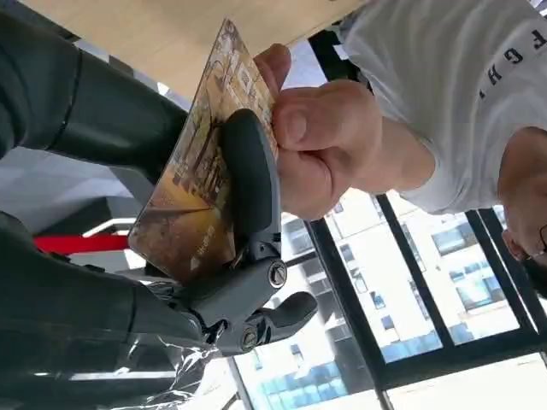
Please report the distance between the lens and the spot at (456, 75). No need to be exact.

0.7 m, roughly.

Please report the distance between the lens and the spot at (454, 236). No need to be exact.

2.9 m, roughly.

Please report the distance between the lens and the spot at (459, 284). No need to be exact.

2.9 m, roughly.

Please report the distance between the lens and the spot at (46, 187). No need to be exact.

2.3 m, roughly.

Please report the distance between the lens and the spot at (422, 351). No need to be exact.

2.9 m, roughly.

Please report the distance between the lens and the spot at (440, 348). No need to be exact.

2.9 m, roughly.

